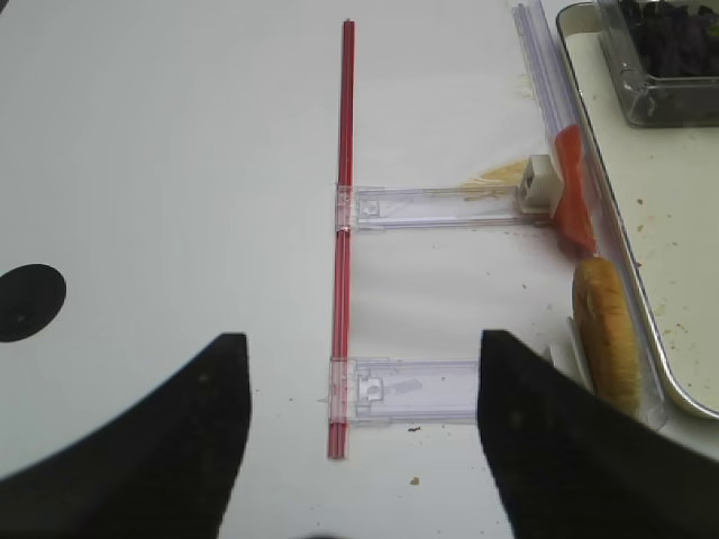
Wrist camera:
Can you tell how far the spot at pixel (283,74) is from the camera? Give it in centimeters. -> About 49.9cm from the camera.
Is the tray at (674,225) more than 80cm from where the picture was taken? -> no
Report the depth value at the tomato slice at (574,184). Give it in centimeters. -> The tomato slice at (574,184) sits about 35.1cm away.
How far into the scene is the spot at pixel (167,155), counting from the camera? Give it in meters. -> I'd estimate 0.453m.
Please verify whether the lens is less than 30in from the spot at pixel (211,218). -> yes
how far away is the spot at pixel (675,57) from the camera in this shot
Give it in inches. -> Around 16.4in.
